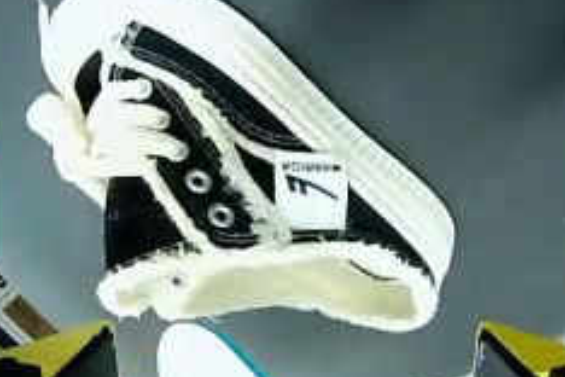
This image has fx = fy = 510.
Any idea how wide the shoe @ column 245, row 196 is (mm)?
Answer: I'd say 172 millimetres.
